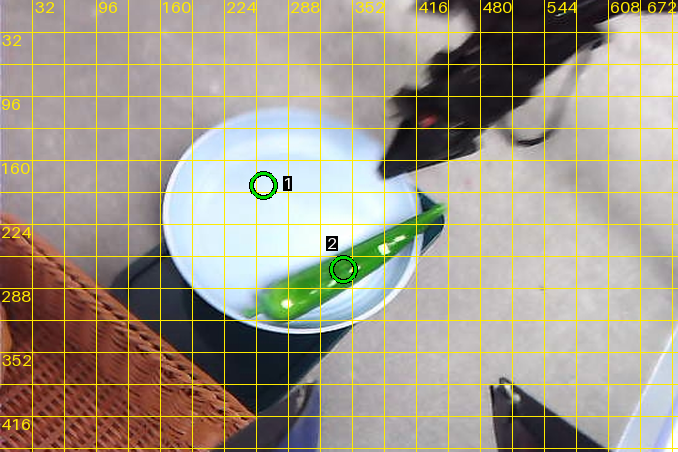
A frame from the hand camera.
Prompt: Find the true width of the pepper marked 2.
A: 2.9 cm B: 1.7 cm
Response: A

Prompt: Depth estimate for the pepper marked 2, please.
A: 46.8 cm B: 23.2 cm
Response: A

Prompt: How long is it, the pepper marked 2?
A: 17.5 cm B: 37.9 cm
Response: A

